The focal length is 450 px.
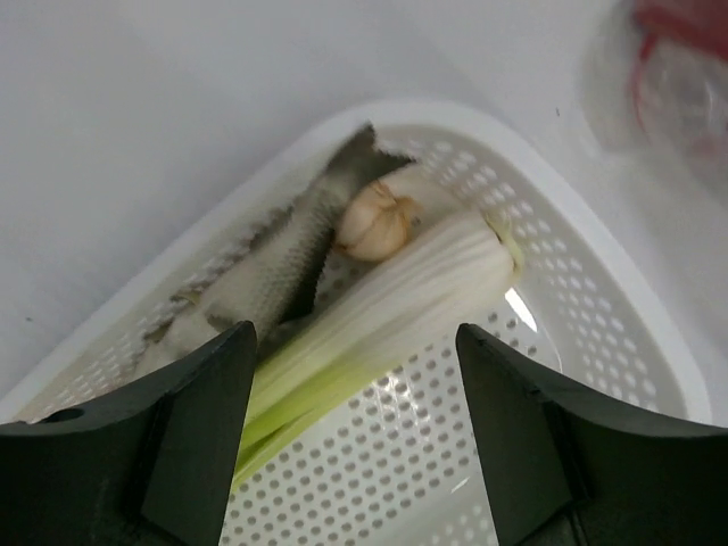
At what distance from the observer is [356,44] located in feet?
0.829

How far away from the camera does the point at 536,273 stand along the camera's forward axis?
24.7cm

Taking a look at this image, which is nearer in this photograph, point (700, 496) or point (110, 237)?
point (700, 496)

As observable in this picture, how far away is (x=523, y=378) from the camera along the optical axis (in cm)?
9.6

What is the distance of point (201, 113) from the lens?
10.24 inches

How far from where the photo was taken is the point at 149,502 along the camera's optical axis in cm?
7.3

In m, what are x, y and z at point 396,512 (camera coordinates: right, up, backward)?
(0.020, -0.156, -0.293)

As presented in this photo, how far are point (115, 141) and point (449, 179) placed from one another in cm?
20.0

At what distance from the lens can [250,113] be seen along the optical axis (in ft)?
0.850

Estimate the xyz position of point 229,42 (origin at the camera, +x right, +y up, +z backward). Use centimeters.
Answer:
(-7.9, 13.6, -25.5)

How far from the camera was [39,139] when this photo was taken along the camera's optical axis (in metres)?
0.267

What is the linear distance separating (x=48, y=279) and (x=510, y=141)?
284 millimetres

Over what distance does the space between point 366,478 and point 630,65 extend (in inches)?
11.65

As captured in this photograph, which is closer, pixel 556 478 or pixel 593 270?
pixel 556 478

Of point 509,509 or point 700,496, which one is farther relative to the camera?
point 509,509

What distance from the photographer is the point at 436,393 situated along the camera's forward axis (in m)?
0.279

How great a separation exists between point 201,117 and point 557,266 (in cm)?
21.5

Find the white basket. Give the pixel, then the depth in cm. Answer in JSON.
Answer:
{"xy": [603, 330], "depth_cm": 21.9}
